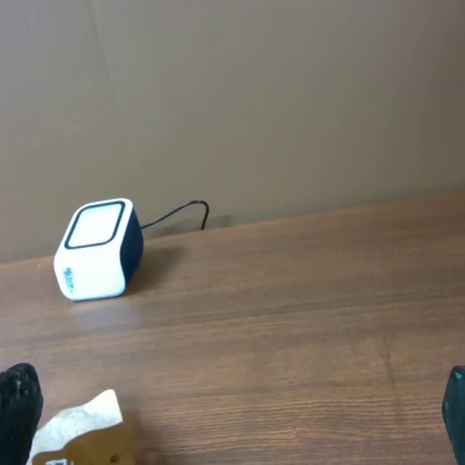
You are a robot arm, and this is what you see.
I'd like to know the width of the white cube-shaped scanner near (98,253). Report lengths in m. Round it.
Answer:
approx. 0.11 metres
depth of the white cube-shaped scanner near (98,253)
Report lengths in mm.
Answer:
approx. 503 millimetres
